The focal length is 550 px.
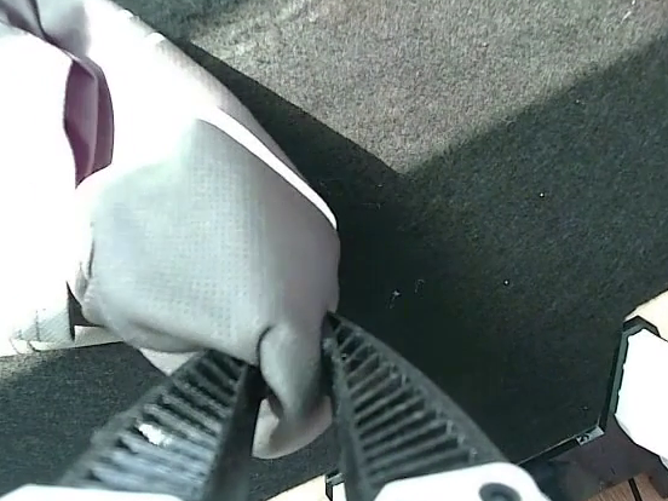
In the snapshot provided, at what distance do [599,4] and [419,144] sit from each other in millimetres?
94

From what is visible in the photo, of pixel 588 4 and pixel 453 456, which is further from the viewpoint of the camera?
pixel 588 4

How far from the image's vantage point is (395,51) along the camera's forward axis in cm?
23.6

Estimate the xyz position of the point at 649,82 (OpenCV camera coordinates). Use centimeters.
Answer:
(13.8, -7.3, 24.3)

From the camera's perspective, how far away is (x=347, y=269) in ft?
0.84

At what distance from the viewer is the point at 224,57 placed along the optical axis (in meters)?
0.23

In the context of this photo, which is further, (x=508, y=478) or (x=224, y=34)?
(x=224, y=34)

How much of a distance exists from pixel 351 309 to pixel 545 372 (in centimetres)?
10.2

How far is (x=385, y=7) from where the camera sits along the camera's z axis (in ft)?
0.76

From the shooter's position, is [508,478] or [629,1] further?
[629,1]

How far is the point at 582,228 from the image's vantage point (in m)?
0.26

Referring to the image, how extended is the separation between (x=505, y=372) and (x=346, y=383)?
187mm

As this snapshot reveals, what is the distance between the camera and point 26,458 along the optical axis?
275 mm

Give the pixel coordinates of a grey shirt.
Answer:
(190, 235)

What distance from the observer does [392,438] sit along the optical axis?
0.09m

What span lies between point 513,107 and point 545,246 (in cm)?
6.6

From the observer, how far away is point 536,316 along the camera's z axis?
0.27 metres

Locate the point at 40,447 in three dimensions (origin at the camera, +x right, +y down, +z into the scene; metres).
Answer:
(-0.146, 0.098, 0.274)
